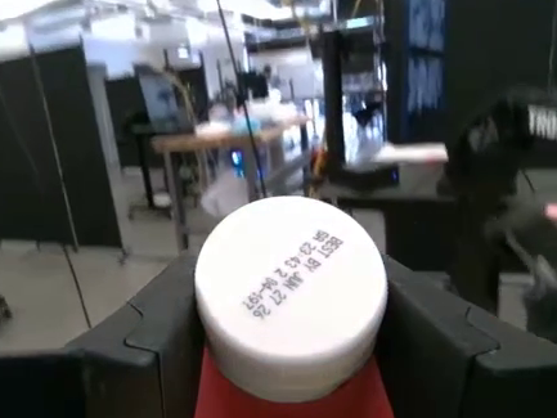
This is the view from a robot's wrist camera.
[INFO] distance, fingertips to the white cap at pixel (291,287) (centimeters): 2.4
